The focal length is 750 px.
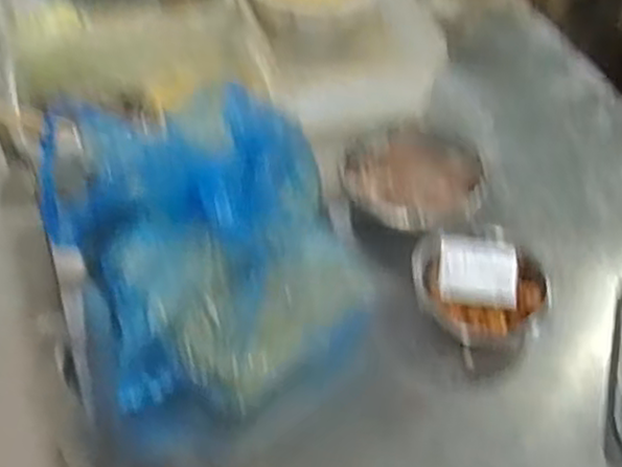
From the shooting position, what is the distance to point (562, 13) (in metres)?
2.164

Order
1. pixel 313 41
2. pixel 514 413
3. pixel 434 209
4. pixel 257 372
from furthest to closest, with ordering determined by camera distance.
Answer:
pixel 313 41 > pixel 434 209 > pixel 514 413 > pixel 257 372

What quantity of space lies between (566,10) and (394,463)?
180.3 centimetres

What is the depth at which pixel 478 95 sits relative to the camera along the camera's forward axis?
1076mm

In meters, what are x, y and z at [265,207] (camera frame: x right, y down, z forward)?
(-0.043, -0.024, 0.700)

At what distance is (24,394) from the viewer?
1.801 m

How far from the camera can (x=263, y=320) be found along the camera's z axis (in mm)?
679

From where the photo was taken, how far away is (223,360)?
66.7cm

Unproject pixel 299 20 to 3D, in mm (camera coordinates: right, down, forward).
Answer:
(-16, -298, 1056)

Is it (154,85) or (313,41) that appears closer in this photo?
(154,85)

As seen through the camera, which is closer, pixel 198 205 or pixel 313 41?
pixel 198 205

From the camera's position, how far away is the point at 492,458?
0.707 meters

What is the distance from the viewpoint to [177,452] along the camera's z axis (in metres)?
0.673

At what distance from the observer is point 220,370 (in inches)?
26.25

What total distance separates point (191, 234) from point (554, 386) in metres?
0.392

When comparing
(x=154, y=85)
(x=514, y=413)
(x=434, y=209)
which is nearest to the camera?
(x=514, y=413)

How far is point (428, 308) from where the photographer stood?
805 mm

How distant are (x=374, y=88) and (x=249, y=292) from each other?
0.429 meters

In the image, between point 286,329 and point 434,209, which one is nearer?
point 286,329

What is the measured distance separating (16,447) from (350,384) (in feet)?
4.292

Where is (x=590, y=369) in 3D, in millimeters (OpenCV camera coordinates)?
(282, 137, 770)

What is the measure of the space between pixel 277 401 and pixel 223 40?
52.8 cm

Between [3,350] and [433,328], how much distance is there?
1.332 m
